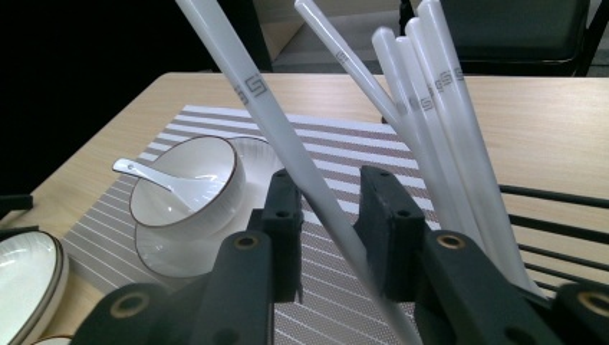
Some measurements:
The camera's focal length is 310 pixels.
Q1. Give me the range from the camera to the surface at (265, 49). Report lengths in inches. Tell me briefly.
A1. The surface at (265, 49) has a depth from the camera of 59.1 in.

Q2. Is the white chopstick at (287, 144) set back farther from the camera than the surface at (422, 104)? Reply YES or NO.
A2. NO.

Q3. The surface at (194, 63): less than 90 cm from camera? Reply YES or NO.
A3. NO.

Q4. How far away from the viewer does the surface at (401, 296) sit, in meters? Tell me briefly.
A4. The z-distance from the camera to the surface at (401, 296) is 0.083 m.

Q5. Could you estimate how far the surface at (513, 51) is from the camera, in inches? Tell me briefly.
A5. The surface at (513, 51) appears at a camera distance of 28.9 in.

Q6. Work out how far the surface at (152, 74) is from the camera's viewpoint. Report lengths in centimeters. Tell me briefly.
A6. The camera is separated from the surface at (152, 74) by 158.9 cm.

